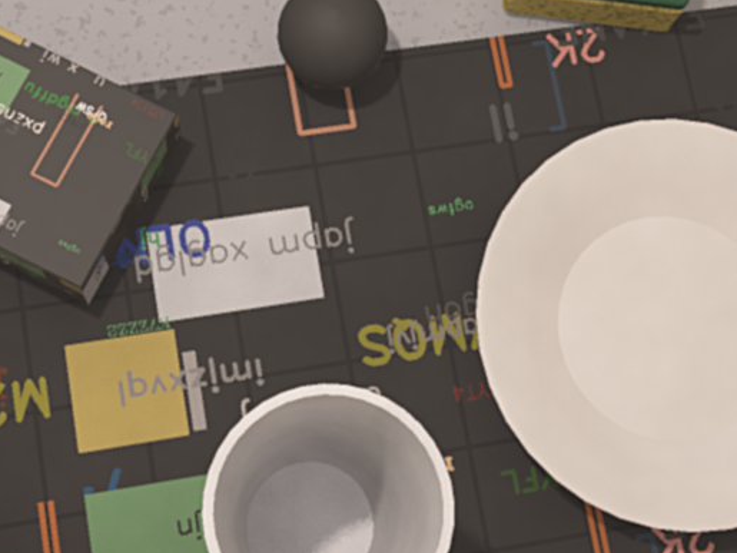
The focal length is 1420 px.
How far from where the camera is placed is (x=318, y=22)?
0.525m

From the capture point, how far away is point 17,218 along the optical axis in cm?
51.1

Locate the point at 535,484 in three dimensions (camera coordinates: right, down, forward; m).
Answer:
(0.063, 0.079, 0.537)

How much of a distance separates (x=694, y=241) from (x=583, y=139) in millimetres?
62

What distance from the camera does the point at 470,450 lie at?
53.8 cm

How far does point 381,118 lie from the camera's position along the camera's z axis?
0.563 metres

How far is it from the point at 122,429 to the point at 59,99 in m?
0.124

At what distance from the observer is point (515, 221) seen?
1.769 ft

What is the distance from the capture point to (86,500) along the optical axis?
52.0 centimetres

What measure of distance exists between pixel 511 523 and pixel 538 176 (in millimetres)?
131

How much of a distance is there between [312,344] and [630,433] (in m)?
0.126

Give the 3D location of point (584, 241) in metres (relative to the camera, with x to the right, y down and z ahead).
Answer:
(0.084, -0.014, 0.554)

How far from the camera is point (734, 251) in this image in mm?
561

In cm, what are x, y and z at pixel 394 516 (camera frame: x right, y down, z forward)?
(0.9, 8.3, 49.1)

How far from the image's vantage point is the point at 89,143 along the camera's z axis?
1.706 feet

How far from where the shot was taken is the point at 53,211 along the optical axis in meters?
0.513
